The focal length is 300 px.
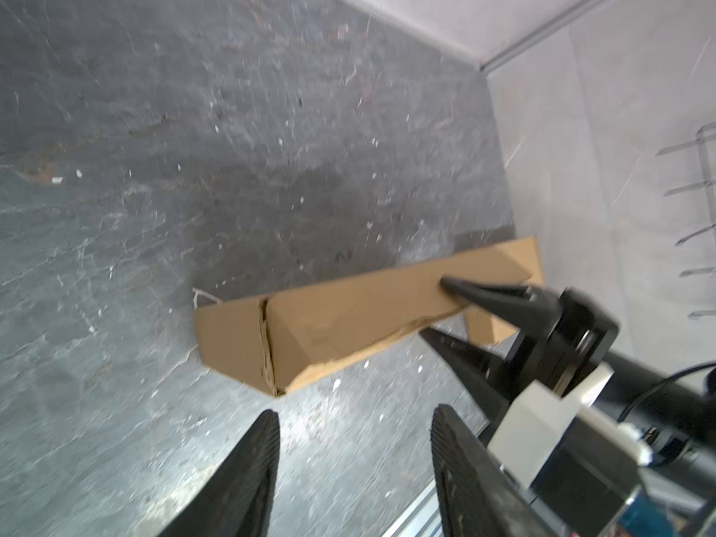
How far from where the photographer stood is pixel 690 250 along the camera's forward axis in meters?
0.60

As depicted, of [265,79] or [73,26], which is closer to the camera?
[73,26]

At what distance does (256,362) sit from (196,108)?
0.26 meters

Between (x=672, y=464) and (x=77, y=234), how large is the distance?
428mm

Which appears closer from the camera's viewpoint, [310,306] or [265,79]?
[310,306]

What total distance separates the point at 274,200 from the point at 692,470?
37.9 centimetres

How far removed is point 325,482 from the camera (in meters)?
0.35

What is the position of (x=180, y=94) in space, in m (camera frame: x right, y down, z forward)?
(-0.176, -0.161, 0.289)

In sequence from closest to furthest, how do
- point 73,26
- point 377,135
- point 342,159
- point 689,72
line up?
point 73,26 → point 342,159 → point 377,135 → point 689,72

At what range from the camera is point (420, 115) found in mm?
550

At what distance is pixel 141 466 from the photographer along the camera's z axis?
9.87 inches

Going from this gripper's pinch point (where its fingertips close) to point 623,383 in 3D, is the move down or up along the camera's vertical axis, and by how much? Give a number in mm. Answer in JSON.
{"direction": "down", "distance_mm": 19}

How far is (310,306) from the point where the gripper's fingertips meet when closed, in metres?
0.08

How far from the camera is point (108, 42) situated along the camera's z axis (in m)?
0.26

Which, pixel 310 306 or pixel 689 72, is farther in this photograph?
pixel 689 72

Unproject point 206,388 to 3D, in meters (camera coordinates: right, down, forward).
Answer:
(-0.142, 0.104, 0.285)

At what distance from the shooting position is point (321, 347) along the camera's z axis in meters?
0.15

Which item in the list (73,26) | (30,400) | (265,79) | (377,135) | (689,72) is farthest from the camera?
(689,72)

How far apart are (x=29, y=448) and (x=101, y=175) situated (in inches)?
7.56

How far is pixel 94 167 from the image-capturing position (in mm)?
244

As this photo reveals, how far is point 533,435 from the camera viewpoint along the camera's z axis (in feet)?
0.43

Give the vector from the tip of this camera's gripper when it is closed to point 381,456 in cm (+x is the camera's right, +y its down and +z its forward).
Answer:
(3.2, 18.7, 31.7)

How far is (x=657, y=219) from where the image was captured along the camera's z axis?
0.62 metres

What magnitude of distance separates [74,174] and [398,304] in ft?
0.89

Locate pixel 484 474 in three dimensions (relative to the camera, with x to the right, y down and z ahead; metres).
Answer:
(0.027, 0.041, 0.067)

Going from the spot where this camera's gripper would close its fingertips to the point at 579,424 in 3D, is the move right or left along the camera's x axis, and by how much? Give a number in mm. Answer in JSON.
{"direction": "right", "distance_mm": 96}

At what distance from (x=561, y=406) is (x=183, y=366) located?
28.5 centimetres
